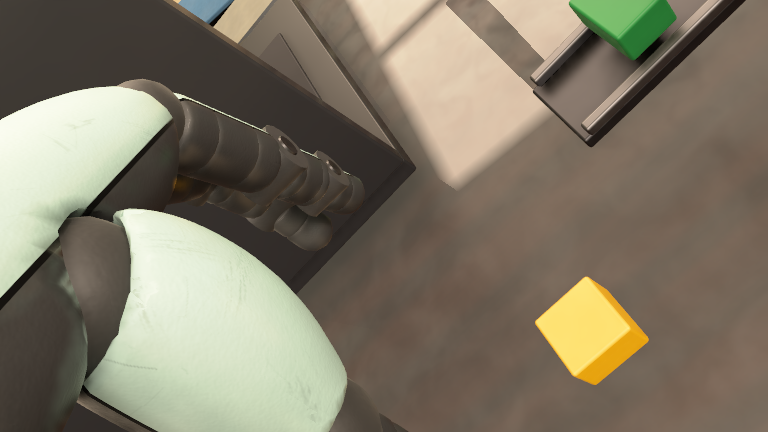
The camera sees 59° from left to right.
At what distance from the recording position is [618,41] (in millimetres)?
364

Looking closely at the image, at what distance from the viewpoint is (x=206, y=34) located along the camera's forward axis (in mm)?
389

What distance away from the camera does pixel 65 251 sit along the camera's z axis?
0.239ft

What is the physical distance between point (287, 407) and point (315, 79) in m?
0.57

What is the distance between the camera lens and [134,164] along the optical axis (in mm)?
92

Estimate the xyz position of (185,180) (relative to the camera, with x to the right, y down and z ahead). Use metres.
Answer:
(-0.043, -0.008, 0.148)

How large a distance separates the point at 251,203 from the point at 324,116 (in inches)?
11.51

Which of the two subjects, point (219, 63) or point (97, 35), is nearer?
point (97, 35)

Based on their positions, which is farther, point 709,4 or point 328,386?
point 709,4

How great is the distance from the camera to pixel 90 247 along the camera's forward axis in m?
0.07

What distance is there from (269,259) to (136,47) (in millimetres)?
200

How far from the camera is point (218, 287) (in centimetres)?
7.8

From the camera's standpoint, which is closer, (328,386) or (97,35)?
(328,386)

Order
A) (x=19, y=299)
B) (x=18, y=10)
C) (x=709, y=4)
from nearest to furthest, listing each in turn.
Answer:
(x=19, y=299), (x=18, y=10), (x=709, y=4)

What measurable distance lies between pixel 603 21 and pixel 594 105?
0.166 feet

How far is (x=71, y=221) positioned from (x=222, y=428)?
0.03 metres

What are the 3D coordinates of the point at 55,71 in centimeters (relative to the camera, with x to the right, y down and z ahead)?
(-17.9, -7.9, 37.0)

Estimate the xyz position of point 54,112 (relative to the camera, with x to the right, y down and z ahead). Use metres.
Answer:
(-0.044, -0.014, 0.091)

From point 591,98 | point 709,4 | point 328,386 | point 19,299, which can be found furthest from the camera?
point 591,98

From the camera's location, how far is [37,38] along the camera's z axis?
1.165ft

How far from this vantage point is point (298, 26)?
0.69m

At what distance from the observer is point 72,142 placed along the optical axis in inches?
3.35
